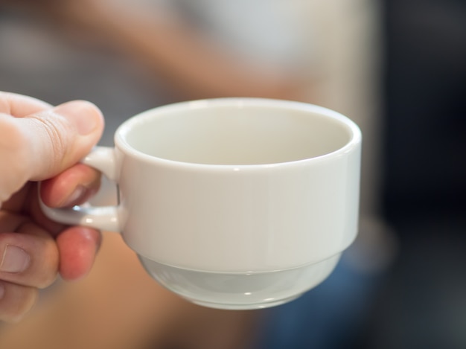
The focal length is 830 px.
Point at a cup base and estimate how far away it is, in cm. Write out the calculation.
Pixel: (240, 283)
Endpoints: (153, 277), (332, 270)
Apparent size = √((332 - 153)² + (277 - 270)²) = 179 px
Physical size ≈ 5.6 cm
Distance from the camera = focal length · physical size / apparent size = 830 · 5.6 / 179 = 26.0 cm
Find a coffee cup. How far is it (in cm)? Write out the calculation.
Pixel: (231, 196)
Endpoints: (42, 205), (356, 196)
Apparent size = √((356 - 42)² + (205 - 196)²) = 314 px
Physical size ≈ 9.7 cm
Distance from the camera = focal length · physical size / apparent size = 830 · 9.7 / 314 = 25.6 cm
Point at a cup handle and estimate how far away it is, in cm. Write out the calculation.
Pixel: (86, 210)
Endpoints: (79, 225), (113, 148)
Apparent size = √((113 - 79)² + (225 - 148)²) = 84 px
Physical size ≈ 2.8 cm
Distance from the camera = focal length · physical size / apparent size = 830 · 2.8 / 84 = 27.7 cm
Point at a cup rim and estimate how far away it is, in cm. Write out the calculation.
Pixel: (241, 103)
Endpoints: (116, 132), (357, 128)
Apparent size = √((357 - 116)² + (132 - 128)²) = 241 px
Physical size ≈ 8.2 cm
Distance from the camera = focal length · physical size / apparent size = 830 · 8.2 / 241 = 28.2 cm
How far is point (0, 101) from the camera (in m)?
0.30
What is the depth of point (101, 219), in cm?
27.7
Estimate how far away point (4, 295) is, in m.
0.31
